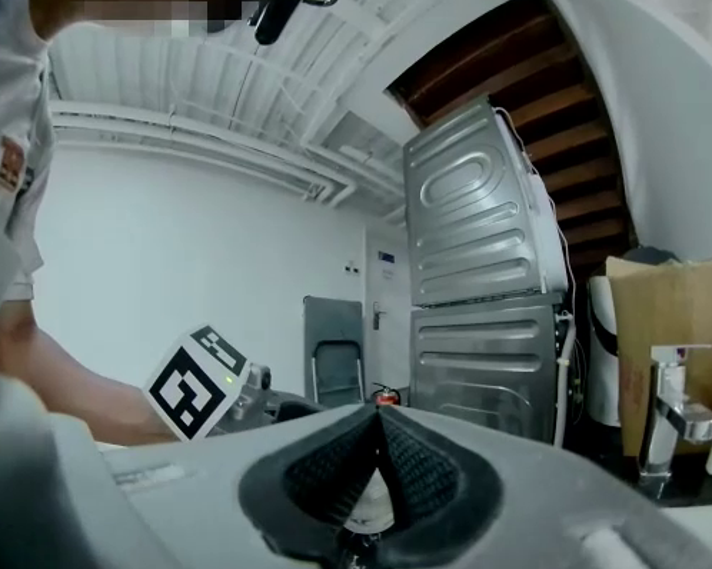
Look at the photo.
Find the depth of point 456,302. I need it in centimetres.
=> That's 67 centimetres.
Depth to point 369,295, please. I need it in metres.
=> About 2.65 metres.
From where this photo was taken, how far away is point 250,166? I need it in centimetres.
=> The depth is 197 centimetres.
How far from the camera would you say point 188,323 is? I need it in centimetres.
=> I'd say 152 centimetres.
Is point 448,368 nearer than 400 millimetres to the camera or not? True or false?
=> false
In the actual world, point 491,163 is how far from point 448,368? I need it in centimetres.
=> Estimated: 73 centimetres.
